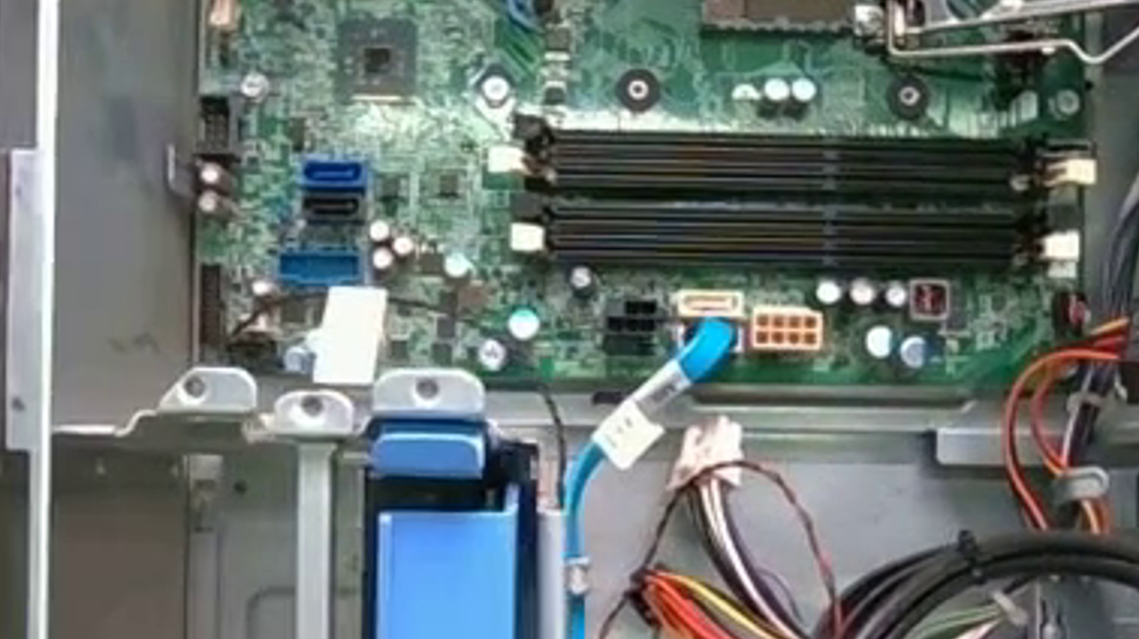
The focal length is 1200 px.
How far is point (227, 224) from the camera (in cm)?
32.6
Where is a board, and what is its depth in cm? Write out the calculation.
Position in the image: (390, 49)
Edges: (204, 55), (1075, 62)
Apparent size = √((1075 - 204)² + (62 - 55)²) = 871 px
Physical size ≈ 24.0 cm
Depth = focal length × physical size / apparent size = 1200 × 24.0 / 871 = 33.1 cm
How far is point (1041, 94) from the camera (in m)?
0.329
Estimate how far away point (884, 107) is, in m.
0.330
